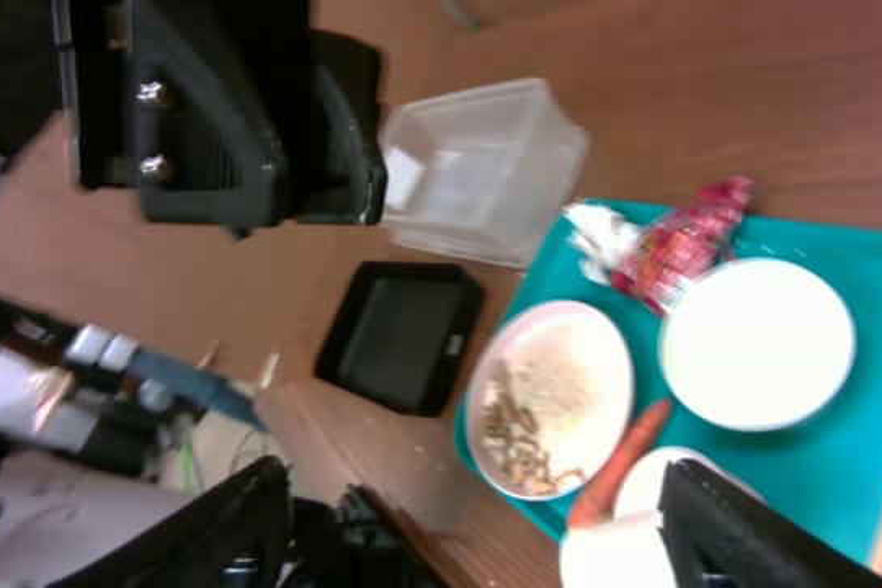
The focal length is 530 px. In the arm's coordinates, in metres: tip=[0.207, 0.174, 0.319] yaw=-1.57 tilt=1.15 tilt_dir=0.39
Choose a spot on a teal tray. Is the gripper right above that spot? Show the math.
Teal tray: at (819, 466)
Going straight down, the gripper lands: below the image
Gap right in the image ≈ 0.008 m
Gap up in the image ≈ 0.069 m
Image right, in the arm's axes = (cos(yaw), sin(yaw)) = (cos(-1.57), sin(-1.57)) = (0.001, -1.000)
Image up, in the arm's axes = (-sin(yaw), cos(yaw)) = (1.000, 0.001)
Move = gap right · image right + gap up · image up = 0.008 · (0.001, -1.000) + 0.069 · (1.000, 0.001) = (0.069, -0.008) m
New position = tip + move = (0.207, 0.174) + (0.069, -0.008) = (0.276, 0.166) m
Length of the move = √(0.069² + (-0.008)²) = 0.069 m
Lined up (within 0.02 m)? 0.069 ≥ 0.02, so no
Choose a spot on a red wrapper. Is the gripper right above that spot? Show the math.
Red wrapper: at (685, 239)
Going straight down, the gripper lands: below the image
Gap right in the image ≈ -0.031 m
Gap up in the image ≈ 0.263 m
Image right, in the arm's axes = (cos(yaw), sin(yaw)) = (cos(-1.57), sin(-1.57)) = (0.001, -1.000)
Image up, in the arm's axes = (-sin(yaw), cos(yaw)) = (1.000, 0.001)
Move = gap right · image right + gap up · image up = -0.031 · (0.001, -1.000) + 0.263 · (1.000, 0.001) = (0.263, 0.031) m
New position = tip + move = (0.207, 0.174) + (0.263, 0.031) = (0.470, 0.205) m
Length of the move = √(0.263² + 0.031²) = 0.265 m
Lined up (within 0.02 m)? 0.265 ≥ 0.02, so no
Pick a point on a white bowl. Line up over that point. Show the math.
White bowl: at (562, 319)
Going straight down, the gripper lands: below the image
Gap right in the image ≈ -0.166 m
Gap up in the image ≈ 0.241 m
Image right, in the arm's axes = (cos(yaw), sin(yaw)) = (cos(-1.57), sin(-1.57)) = (0.001, -1.000)
Image up, in the arm's axes = (-sin(yaw), cos(yaw)) = (1.000, 0.001)
Move = gap right · image right + gap up · image up = -0.166 · (0.001, -1.000) + 0.241 · (1.000, 0.001) = (0.241, 0.166) m
New position = tip + move = (0.207, 0.174) + (0.241, 0.166) = (0.448, 0.340) m
Length of the move = √(0.241² + 0.166²) = 0.293 m
Lined up already (within 0.02 m)? 0.293 ≥ 0.02, so no
